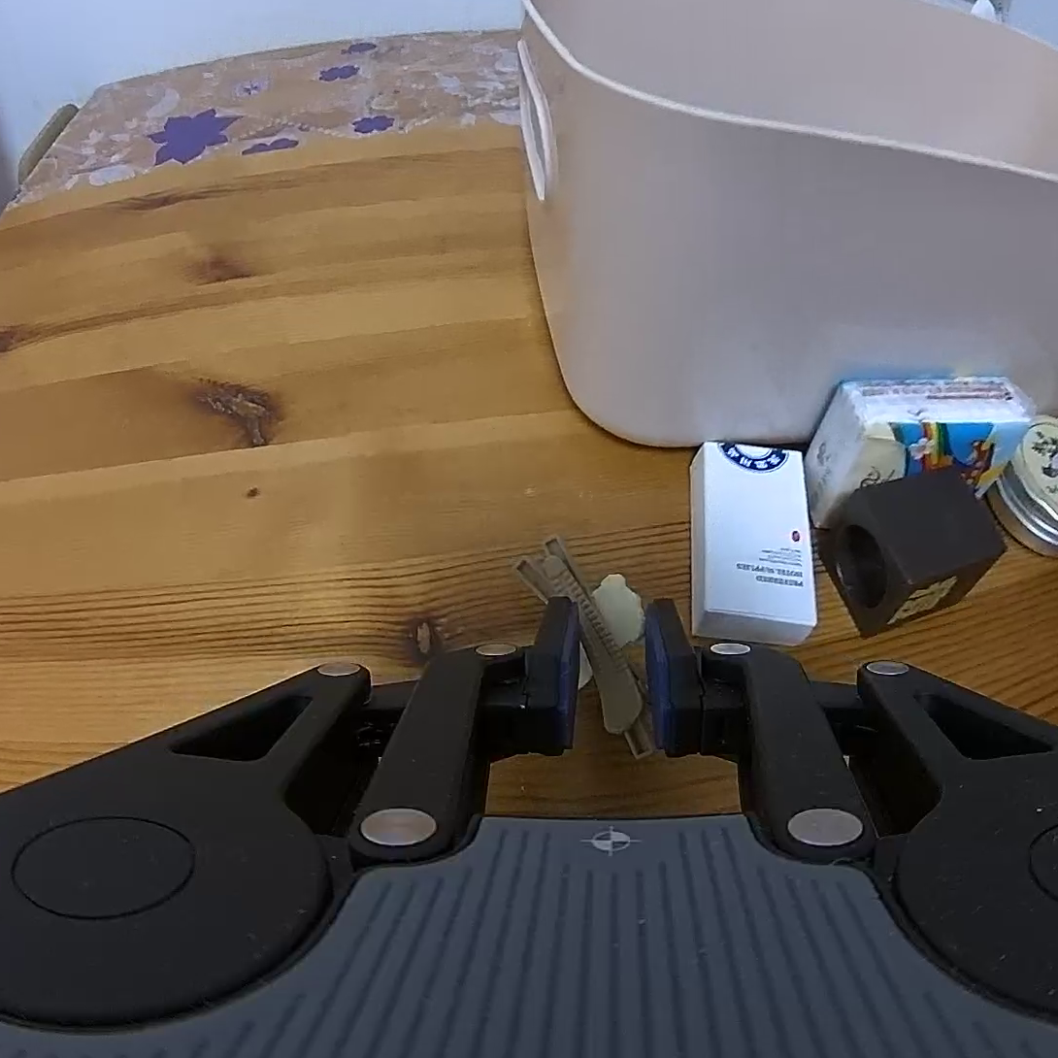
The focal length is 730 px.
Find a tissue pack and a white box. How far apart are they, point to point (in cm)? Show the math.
Tissue pack: at (916, 430), depth: about 19.1 cm
White box: at (751, 546), depth: about 19.6 cm
Difference in the image plane: about 5.7 cm
Depth difference = 19.6 - 19.1 = 0.5 cm
Total distance = sqrt(difference in the image plane^2 + depth difference^2) = sqrt(5.7^2 + 0.5^2) = 5.7 cm
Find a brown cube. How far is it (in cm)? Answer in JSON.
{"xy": [907, 556], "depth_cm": 17.9}
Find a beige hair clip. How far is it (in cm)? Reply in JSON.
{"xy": [606, 644], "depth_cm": 14.9}
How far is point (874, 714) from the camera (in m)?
0.086
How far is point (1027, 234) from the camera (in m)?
0.160
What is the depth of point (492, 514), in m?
0.212
